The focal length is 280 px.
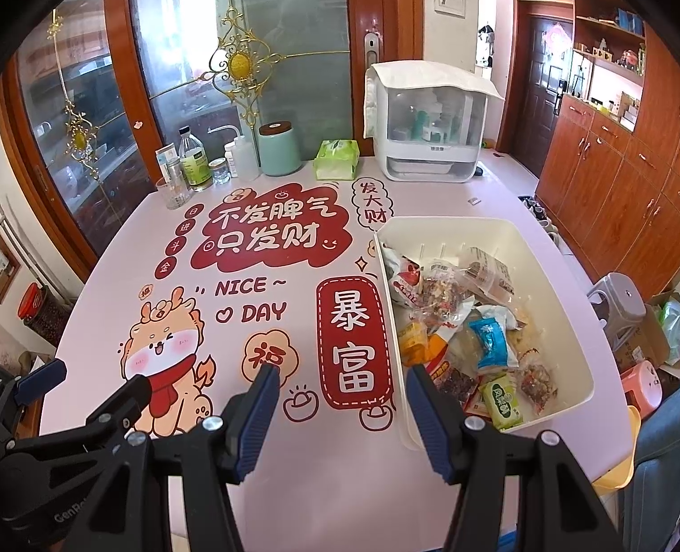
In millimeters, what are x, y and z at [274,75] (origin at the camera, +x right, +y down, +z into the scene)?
(-178, -553, 586)

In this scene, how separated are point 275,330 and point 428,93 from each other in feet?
1.844

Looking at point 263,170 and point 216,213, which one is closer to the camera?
point 216,213

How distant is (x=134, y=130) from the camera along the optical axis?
0.584 m

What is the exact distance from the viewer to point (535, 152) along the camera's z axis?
215.2cm

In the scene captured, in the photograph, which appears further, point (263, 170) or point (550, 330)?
point (263, 170)

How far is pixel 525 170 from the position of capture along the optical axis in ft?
7.671

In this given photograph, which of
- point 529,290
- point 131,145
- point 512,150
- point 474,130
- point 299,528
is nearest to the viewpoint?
point 299,528

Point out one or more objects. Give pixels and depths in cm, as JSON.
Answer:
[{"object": "cream plastic bin", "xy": [539, 307], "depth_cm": 31.9}]

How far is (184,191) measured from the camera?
2.147 ft

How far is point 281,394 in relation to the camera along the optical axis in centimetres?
31.3

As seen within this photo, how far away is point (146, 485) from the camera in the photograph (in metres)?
0.043

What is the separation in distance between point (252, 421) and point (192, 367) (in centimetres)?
32.8

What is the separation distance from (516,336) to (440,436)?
1.061 feet

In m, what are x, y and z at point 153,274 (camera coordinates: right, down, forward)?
(-0.389, -0.011, 0.477)

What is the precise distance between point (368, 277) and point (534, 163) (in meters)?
2.992

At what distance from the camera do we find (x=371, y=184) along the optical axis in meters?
0.634

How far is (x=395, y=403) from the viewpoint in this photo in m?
0.298
